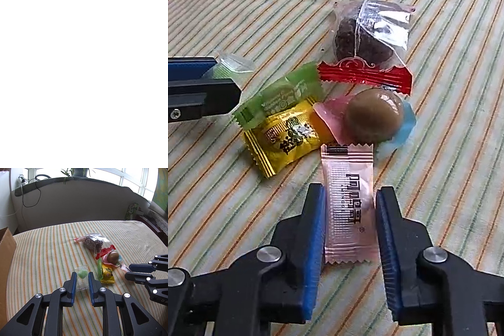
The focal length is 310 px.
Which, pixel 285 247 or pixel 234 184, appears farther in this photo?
pixel 234 184

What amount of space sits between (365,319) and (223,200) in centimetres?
8.4

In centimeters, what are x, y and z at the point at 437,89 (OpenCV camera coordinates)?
(5.6, -4.2, 16.2)

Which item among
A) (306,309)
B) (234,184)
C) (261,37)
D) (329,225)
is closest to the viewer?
(306,309)

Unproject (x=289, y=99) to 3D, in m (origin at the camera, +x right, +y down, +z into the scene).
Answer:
(-0.023, -0.034, 0.153)

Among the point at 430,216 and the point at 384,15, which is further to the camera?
the point at 384,15

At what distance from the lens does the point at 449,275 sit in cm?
7.4

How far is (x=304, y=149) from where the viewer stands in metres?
0.15

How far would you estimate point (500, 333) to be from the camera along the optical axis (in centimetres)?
6.7

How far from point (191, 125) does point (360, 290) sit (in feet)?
0.41

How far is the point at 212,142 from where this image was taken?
0.16 metres

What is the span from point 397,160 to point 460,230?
44mm

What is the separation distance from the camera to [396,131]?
0.14m

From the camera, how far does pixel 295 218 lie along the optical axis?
0.10 m

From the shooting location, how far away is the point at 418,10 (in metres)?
0.19

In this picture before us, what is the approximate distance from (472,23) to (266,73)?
142 mm

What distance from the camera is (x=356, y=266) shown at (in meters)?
0.13

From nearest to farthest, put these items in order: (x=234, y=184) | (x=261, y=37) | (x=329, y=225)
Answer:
(x=329, y=225) < (x=234, y=184) < (x=261, y=37)

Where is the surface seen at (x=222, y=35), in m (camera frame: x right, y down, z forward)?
(-0.083, -0.092, 0.201)

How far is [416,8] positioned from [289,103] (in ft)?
0.39

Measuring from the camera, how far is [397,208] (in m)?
0.11

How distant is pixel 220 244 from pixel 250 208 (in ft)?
0.07
